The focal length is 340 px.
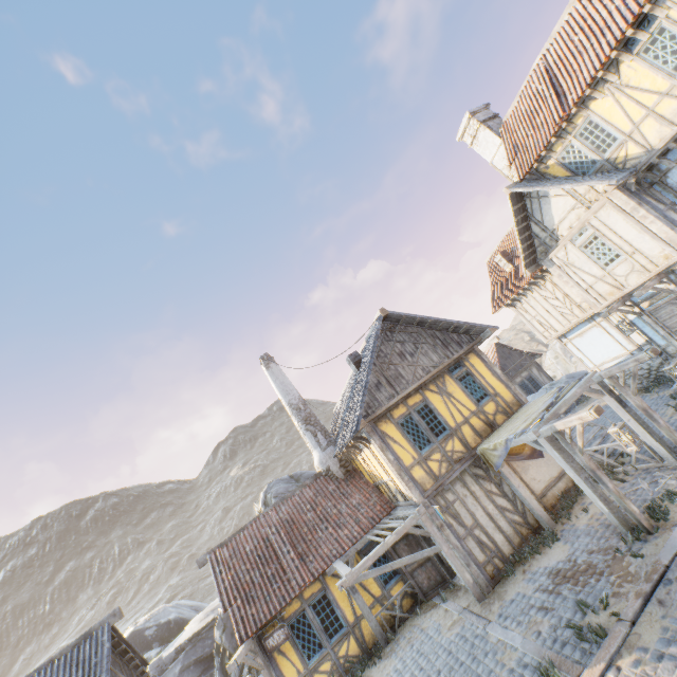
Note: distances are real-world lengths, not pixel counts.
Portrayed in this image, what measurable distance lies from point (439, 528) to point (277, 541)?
6.41m

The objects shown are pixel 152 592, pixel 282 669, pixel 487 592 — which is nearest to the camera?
pixel 487 592

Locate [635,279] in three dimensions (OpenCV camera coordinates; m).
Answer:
(10.74, -2.13, 12.26)

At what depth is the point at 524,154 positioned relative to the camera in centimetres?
1377

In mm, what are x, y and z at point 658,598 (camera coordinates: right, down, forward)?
(5901, 4789, 6242)

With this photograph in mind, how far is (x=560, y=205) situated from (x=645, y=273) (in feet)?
12.7

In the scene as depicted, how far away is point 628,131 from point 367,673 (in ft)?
62.1

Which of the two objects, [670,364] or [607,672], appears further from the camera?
[670,364]

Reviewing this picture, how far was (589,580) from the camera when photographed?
25.4 feet

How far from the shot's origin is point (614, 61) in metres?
10.3

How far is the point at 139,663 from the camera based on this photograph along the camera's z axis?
40.3 ft

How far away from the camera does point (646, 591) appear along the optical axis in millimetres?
6438

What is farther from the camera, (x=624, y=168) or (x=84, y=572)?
(x=84, y=572)

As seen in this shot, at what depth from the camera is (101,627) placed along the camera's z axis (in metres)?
11.4

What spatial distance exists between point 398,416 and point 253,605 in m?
8.00

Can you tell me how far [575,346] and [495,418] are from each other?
29.4 feet

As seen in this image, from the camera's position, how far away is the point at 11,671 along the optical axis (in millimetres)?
58406

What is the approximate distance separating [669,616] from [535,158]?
45.3 ft

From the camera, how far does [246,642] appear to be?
10484 millimetres

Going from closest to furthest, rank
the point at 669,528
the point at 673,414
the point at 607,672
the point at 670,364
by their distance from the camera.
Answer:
the point at 607,672 → the point at 669,528 → the point at 670,364 → the point at 673,414

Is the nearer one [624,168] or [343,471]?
[624,168]

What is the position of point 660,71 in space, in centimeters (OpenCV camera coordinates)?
(920, -763, 967)

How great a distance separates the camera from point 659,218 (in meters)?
10.9
